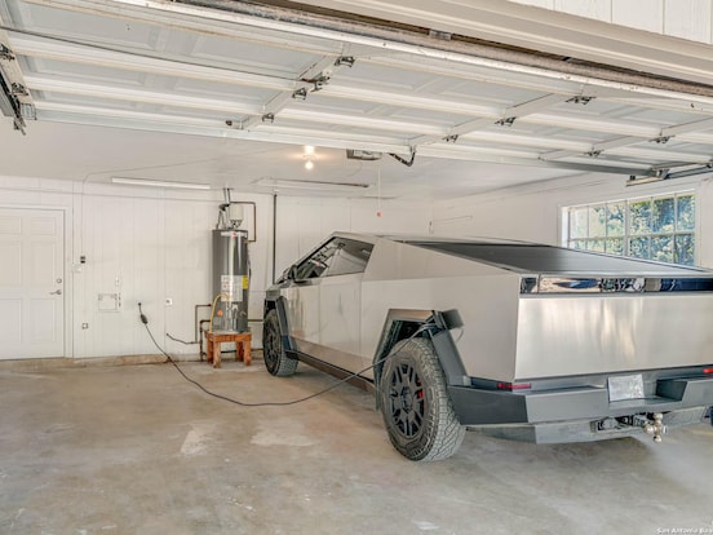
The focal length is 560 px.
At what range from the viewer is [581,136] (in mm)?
4650

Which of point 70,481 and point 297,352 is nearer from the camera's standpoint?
point 70,481

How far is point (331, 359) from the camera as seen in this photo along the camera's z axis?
4885 millimetres

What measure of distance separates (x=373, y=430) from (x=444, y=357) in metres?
1.34

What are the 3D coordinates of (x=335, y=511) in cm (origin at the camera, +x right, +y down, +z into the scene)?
(-11, 124, 286)

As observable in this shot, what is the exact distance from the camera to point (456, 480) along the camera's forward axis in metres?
3.32

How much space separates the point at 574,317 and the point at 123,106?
311 cm

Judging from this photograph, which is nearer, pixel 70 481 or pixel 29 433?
pixel 70 481

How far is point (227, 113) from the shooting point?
3.84 meters

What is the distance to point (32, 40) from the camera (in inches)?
105

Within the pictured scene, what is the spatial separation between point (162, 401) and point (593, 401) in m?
3.93

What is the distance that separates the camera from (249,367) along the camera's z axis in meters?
7.23

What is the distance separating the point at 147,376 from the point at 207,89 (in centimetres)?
426

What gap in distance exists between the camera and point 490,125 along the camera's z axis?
13.9 feet

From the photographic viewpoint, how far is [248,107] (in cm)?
377

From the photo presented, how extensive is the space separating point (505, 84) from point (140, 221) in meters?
6.18

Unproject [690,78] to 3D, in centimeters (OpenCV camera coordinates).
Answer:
(134, -76, 227)

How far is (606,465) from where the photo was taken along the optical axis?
3.59 m

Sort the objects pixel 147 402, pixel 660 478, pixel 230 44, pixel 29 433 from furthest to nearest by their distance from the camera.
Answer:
pixel 147 402, pixel 29 433, pixel 660 478, pixel 230 44

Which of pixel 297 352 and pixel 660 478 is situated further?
pixel 297 352

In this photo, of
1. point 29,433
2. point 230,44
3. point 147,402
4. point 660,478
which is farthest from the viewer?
point 147,402

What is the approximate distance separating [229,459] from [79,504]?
0.94m

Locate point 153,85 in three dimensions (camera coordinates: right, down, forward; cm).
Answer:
(-122, -109, 336)
